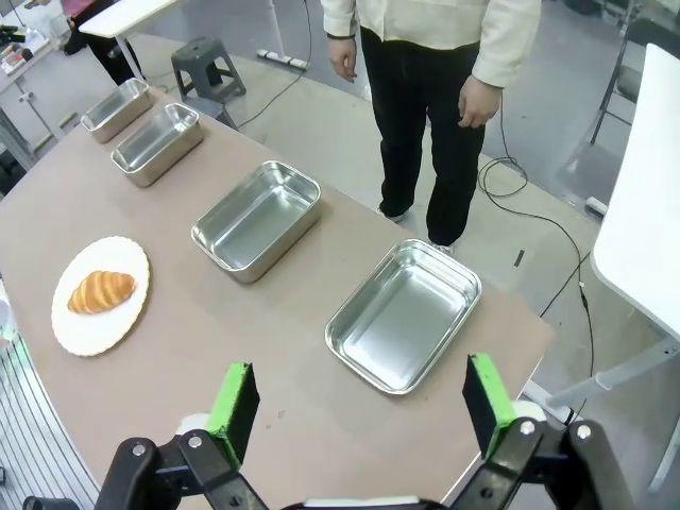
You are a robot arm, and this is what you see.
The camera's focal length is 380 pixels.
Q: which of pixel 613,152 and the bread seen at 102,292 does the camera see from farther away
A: Pixel 613,152
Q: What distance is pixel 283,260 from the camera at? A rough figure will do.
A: 0.56 metres
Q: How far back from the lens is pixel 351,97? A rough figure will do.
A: 2.16 metres
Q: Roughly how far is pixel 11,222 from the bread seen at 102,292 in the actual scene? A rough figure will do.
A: 0.51 metres
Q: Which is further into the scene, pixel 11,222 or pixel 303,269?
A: Pixel 11,222
